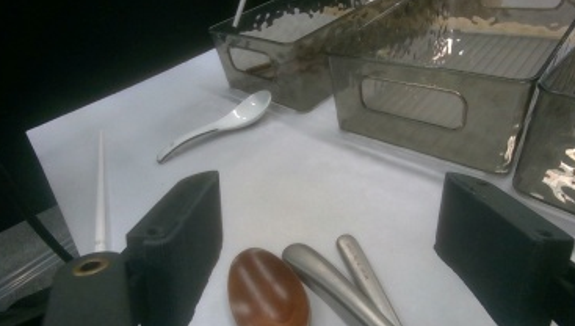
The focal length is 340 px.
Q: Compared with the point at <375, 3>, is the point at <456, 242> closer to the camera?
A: yes
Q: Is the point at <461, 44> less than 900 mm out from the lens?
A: yes
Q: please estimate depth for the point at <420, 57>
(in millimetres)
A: 406 mm
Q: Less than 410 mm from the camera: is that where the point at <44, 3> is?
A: no
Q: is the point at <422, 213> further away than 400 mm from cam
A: no
